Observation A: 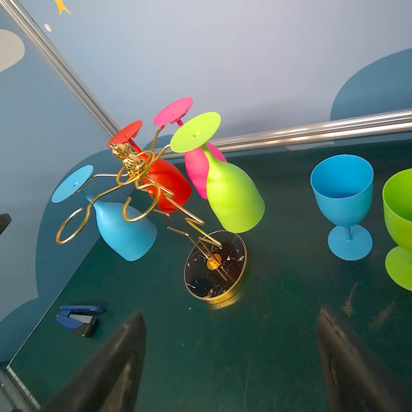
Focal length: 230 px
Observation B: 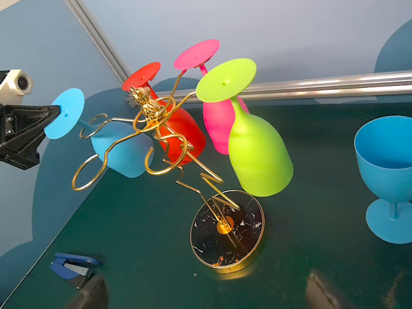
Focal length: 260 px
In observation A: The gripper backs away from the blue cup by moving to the left.
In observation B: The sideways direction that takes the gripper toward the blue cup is right.
